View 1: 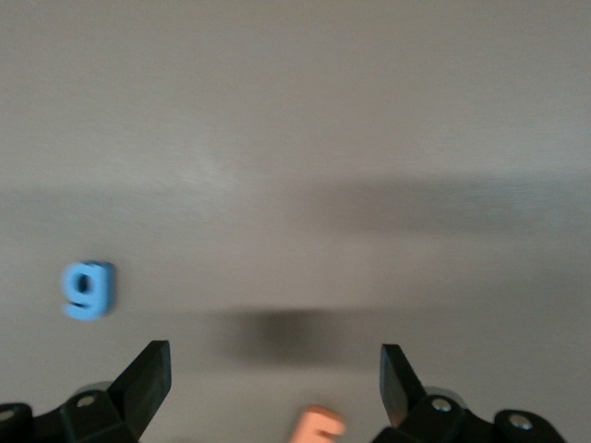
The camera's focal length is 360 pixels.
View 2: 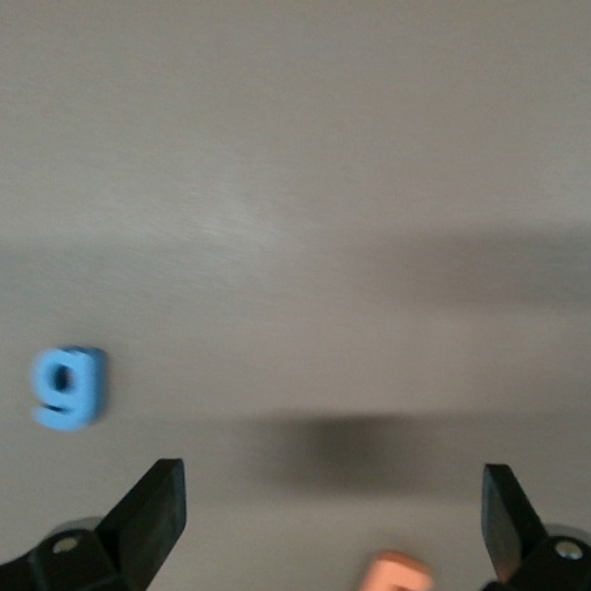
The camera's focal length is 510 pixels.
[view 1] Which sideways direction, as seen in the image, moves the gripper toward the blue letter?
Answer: Left
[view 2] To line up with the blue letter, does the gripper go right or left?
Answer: Left
